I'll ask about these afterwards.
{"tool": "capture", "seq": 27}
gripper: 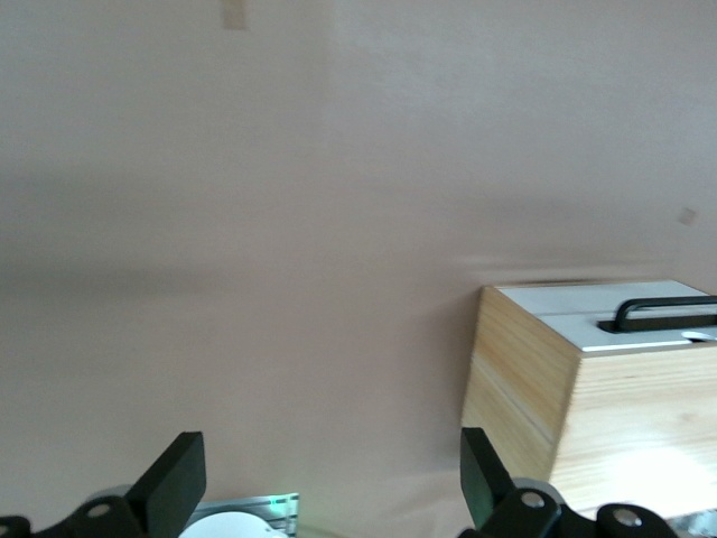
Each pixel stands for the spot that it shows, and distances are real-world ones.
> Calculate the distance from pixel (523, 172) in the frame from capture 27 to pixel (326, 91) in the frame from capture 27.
27.8 cm
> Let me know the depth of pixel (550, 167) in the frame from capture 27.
57.9 cm
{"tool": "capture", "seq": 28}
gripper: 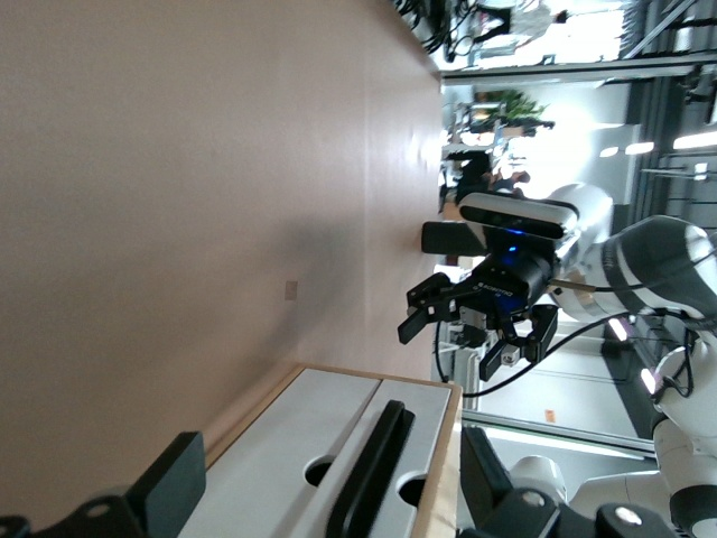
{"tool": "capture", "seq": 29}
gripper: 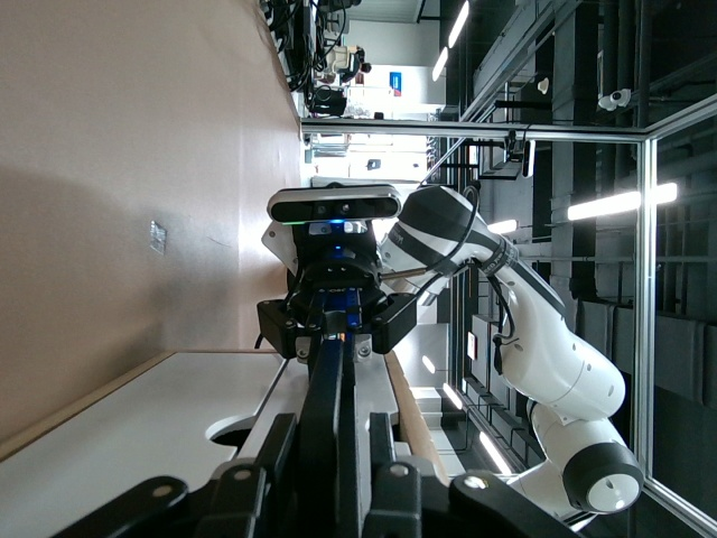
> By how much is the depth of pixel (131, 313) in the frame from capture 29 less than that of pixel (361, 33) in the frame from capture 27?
13.6 cm
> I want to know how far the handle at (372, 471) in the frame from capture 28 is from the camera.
32.7 cm
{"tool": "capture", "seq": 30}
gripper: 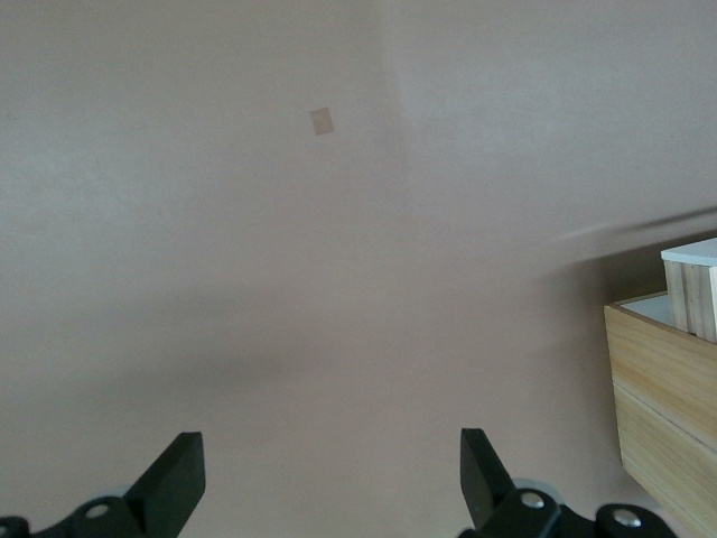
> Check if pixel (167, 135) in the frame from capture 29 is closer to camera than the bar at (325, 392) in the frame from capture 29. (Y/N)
N
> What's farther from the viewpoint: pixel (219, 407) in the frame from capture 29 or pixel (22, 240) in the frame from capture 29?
Pixel (219, 407) in the frame from capture 29
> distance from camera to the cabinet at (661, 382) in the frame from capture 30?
50.9 cm
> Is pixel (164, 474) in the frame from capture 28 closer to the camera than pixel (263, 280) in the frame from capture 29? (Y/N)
Y
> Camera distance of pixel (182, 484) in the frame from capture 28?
13.2 cm
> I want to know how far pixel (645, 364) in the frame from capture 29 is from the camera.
146.0 cm
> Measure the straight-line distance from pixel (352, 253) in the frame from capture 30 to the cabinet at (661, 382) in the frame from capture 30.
40.3 cm
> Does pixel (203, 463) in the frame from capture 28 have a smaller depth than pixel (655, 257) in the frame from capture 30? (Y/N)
Y
